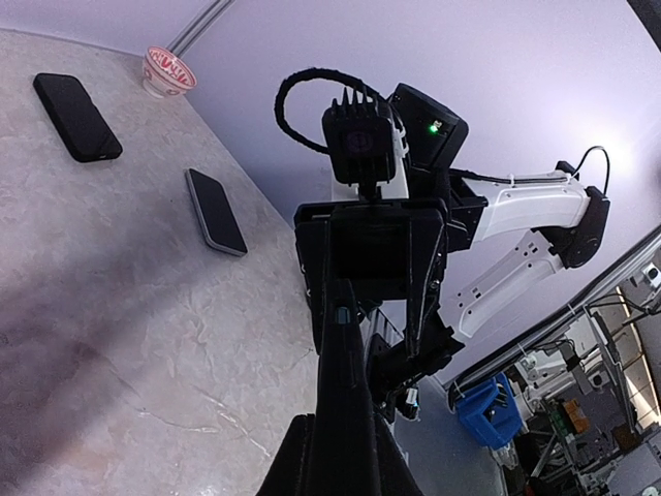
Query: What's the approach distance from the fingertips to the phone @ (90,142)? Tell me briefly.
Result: To be level with the phone @ (90,142), the gripper must still advance 0.29 m.
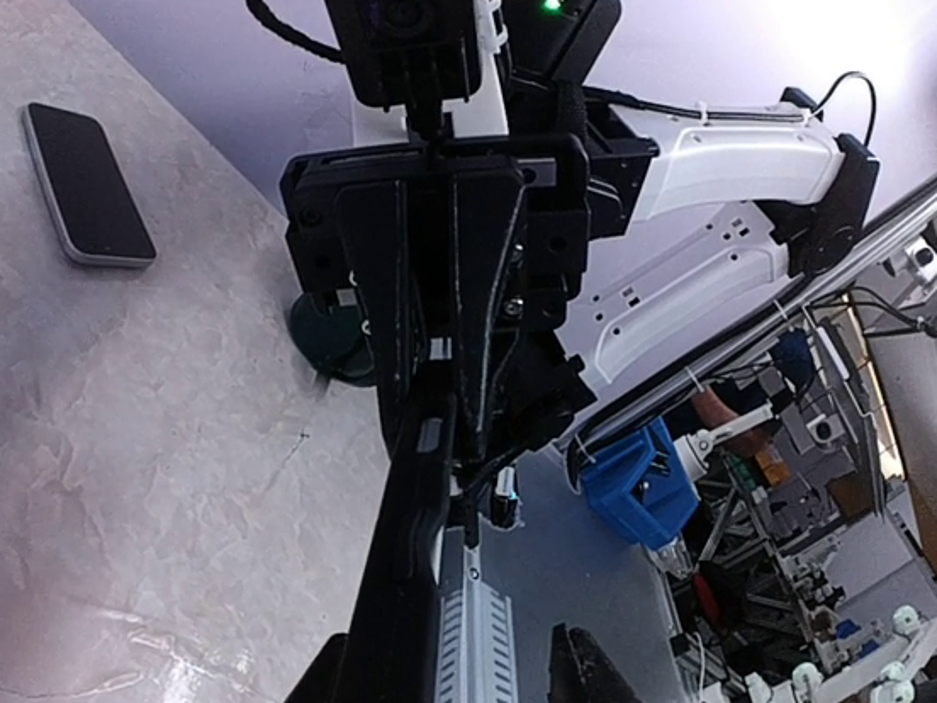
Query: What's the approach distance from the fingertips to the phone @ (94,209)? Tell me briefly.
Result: To be level with the phone @ (94,209), the gripper must still advance 0.27 m.
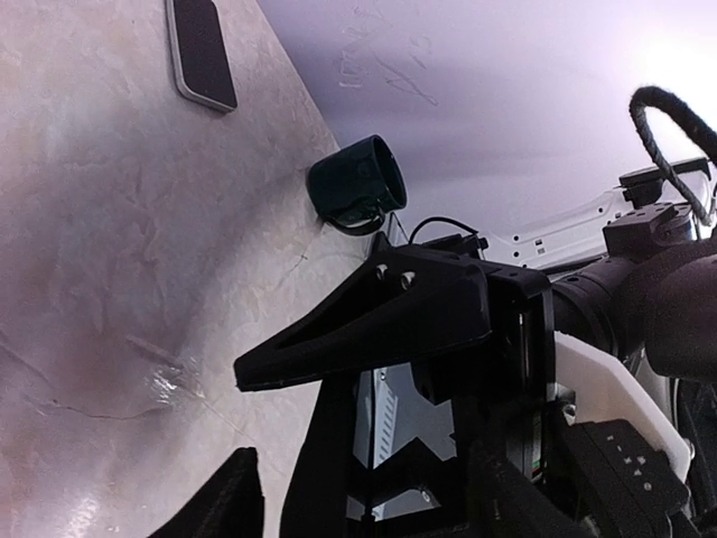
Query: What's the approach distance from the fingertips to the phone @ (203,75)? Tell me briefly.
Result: To be level with the phone @ (203,75), the gripper must still advance 0.27 m.
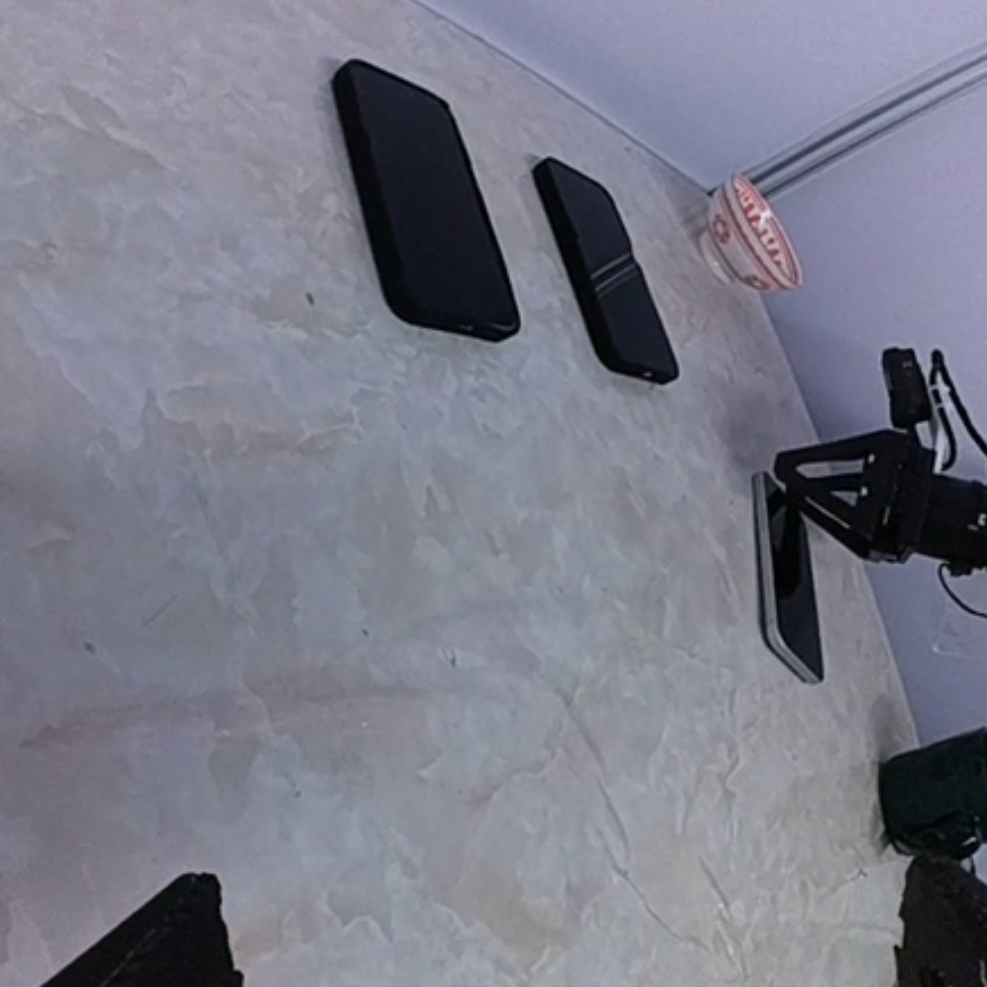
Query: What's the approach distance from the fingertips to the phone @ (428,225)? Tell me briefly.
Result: To be level with the phone @ (428,225), the gripper must still advance 0.29 m.
